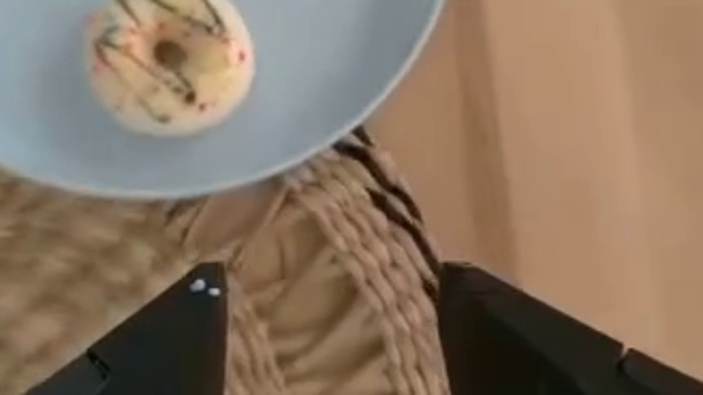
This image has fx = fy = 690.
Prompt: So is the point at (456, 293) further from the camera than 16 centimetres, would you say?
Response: no

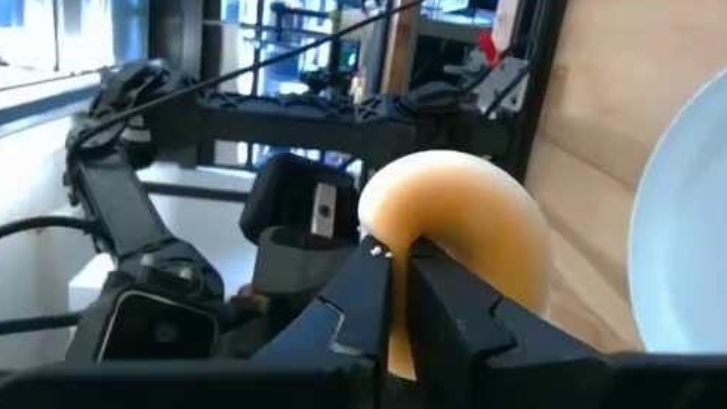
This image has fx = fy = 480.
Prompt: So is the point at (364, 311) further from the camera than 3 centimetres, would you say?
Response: yes

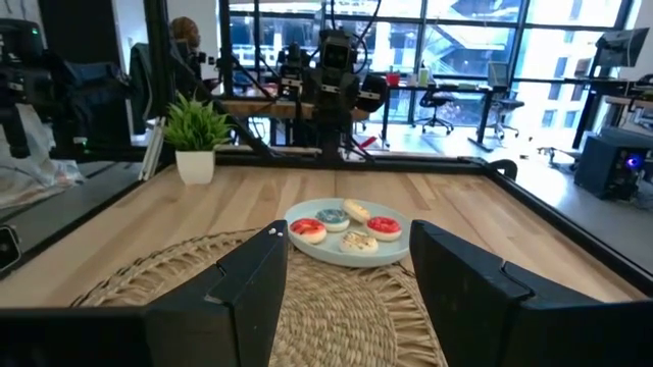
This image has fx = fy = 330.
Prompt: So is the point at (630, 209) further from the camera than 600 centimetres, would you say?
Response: no

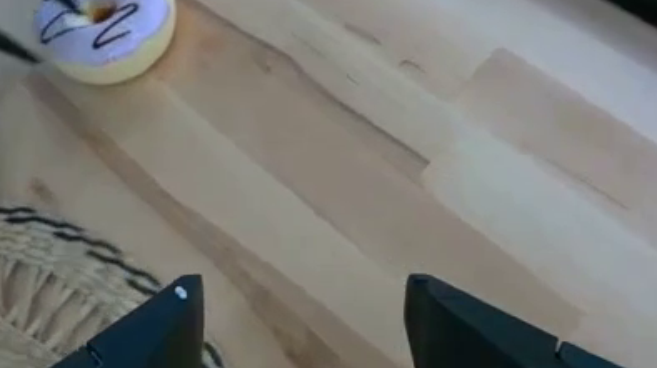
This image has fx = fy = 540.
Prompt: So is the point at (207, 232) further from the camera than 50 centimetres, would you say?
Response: no

